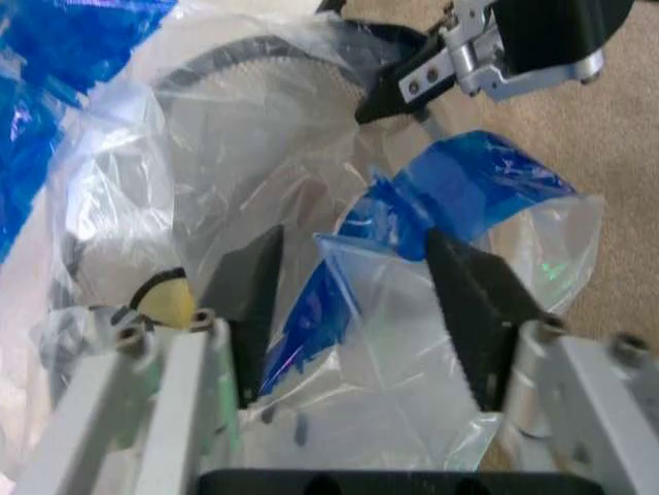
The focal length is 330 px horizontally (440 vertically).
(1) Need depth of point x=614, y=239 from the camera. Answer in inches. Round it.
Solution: 18 inches
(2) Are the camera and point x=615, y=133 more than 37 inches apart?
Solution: No
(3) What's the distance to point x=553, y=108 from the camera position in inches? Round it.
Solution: 21 inches
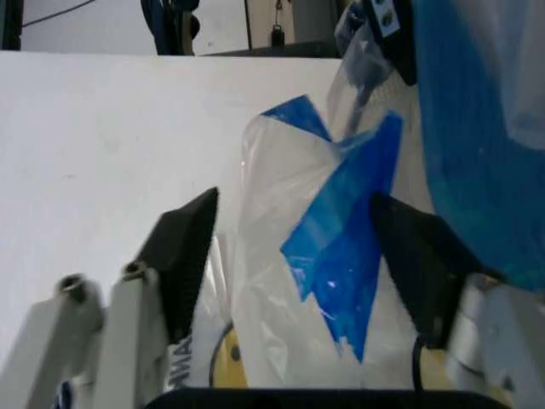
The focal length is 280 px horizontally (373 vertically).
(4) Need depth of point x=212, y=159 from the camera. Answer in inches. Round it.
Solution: 20 inches
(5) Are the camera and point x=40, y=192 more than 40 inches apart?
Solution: No
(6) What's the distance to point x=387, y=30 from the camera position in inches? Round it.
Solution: 6 inches
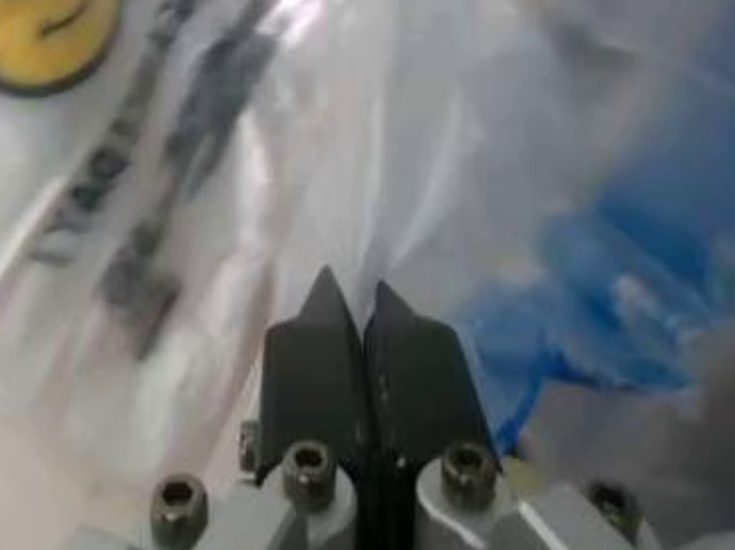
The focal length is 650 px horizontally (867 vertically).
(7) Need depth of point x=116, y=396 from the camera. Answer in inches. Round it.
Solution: 13 inches
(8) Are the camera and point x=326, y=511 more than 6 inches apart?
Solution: No
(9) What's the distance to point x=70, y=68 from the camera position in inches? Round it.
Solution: 12 inches
